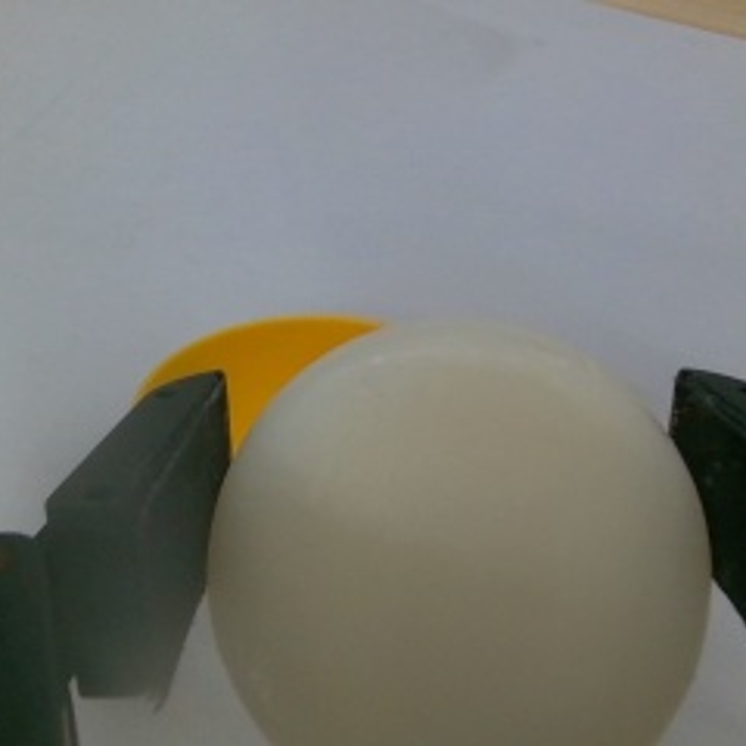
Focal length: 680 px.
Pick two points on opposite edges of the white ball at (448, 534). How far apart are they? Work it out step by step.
Actual span ≈ 6.0 cm
Opposite edges: (212, 534), (704, 534)
Span in the image = 704 - 212 = 492 px
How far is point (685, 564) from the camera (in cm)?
7.9
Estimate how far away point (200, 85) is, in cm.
30.5
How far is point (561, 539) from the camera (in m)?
0.07
